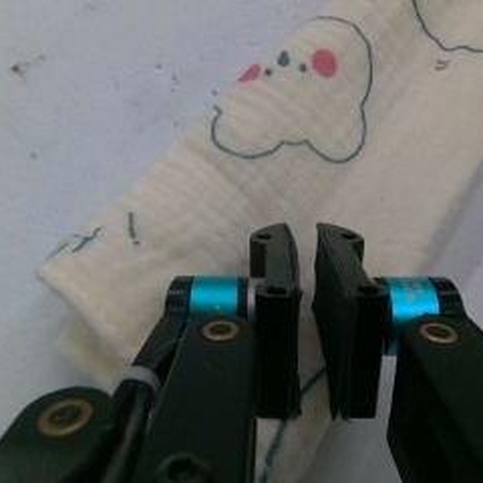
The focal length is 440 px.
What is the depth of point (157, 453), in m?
0.047
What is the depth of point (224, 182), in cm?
11.1
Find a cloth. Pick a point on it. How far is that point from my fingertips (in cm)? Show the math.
Where the fingertips would meet: pixel (297, 270), depth ≈ 11.4 cm
Cloth: pixel (343, 139), depth ≈ 13.0 cm
Forward = object depth - fingertip depth = 13.0 - 11.4 = 1.6 cm
Right of the fingertips ≈ 1.5 cm
Down from the fingertips ≈ -3.8 cm
Straight-line distance = sqrt(forward^2 + right^2 + down^2) = sqrt(1.6^2 + 1.5^2 + (-3.8)^2) = 4.4 cm
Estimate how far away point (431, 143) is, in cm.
13.6
